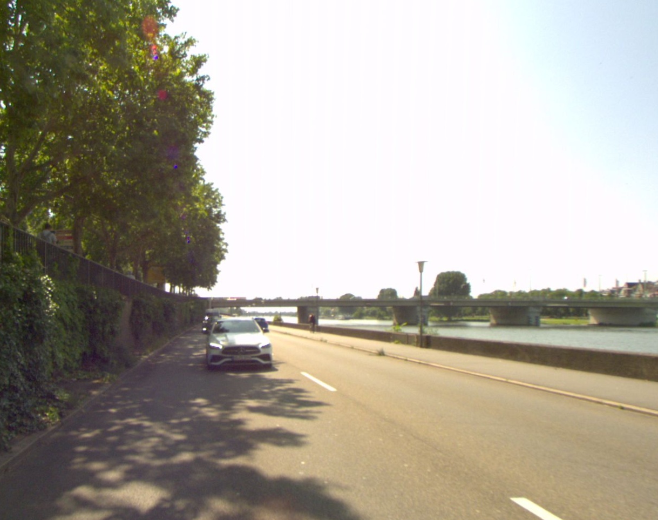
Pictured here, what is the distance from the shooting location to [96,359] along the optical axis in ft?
39.8

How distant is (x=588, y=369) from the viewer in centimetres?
1459

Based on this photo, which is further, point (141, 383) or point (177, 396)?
point (141, 383)

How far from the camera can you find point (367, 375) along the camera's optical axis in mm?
13661

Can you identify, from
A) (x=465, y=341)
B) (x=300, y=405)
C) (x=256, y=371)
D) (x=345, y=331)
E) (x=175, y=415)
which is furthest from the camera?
(x=345, y=331)

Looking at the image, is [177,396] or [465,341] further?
[465,341]

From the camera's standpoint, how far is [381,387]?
1155 centimetres

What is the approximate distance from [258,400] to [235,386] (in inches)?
77.5

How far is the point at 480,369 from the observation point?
15818 millimetres

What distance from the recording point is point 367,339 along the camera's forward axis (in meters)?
31.4

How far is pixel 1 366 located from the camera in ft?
17.9

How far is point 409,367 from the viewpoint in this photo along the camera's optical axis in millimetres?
16632

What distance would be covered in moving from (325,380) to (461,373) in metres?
4.44

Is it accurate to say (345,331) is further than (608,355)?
Yes

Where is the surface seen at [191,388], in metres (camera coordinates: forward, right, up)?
(10.34, -3.07, -2.84)

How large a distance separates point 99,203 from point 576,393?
13.5 metres

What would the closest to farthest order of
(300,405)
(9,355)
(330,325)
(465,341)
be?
(9,355)
(300,405)
(465,341)
(330,325)

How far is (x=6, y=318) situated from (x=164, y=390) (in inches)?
185

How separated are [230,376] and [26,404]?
270 inches

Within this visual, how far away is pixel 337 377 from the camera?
12782 millimetres

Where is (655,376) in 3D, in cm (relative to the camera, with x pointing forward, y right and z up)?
(1279, 685, -266)

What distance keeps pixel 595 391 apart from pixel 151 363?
39.9 feet

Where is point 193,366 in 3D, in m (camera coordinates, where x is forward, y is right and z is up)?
(14.92, -4.34, -3.36)
